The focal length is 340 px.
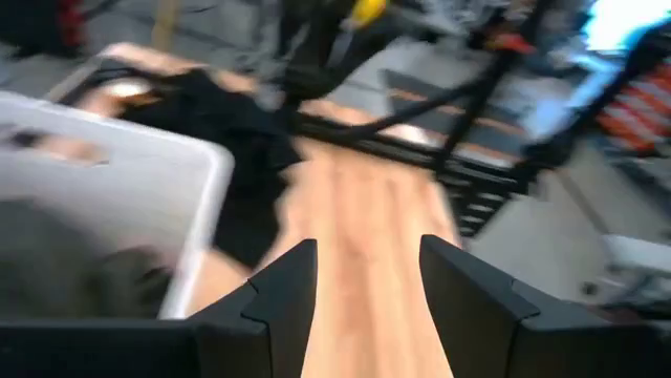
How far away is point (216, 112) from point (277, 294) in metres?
0.492

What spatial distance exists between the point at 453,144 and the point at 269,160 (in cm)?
42.1

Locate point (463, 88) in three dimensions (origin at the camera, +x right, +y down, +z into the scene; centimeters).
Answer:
(24.8, -20.5, 66.8)

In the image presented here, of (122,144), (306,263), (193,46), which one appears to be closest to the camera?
(306,263)

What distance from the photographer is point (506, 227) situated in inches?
78.12

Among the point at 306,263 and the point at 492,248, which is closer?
the point at 306,263

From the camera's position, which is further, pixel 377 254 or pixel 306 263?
pixel 377 254

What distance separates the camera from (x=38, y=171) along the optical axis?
282 millimetres

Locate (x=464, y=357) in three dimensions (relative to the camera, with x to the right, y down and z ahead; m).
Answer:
(0.029, 0.037, 0.076)

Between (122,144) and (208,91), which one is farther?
(208,91)

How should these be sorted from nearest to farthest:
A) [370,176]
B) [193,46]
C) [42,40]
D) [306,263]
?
[306,263], [370,176], [42,40], [193,46]

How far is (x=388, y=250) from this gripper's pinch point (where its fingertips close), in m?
0.498

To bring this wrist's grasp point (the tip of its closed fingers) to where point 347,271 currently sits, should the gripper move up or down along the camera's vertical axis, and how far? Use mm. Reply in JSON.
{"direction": "down", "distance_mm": 107}

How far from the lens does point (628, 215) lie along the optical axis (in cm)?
262.9

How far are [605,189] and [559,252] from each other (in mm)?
1338

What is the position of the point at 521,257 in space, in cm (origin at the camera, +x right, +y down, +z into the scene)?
(99.4, 35.4, 183.0)

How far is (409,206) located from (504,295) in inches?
25.22

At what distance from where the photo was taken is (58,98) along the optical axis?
54.6 cm

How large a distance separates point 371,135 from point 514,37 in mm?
333

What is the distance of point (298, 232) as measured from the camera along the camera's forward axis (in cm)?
55.8

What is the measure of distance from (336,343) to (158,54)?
68.9 centimetres

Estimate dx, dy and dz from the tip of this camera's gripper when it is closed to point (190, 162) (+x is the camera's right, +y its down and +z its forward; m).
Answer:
(-0.131, -0.044, 0.167)

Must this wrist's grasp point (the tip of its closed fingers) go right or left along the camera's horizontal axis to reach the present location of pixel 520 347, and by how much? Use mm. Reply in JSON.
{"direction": "right", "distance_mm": 20}

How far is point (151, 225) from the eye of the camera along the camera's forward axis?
0.320m

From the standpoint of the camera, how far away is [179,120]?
487 mm

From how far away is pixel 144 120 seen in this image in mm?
475

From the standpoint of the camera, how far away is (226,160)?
1.618 ft
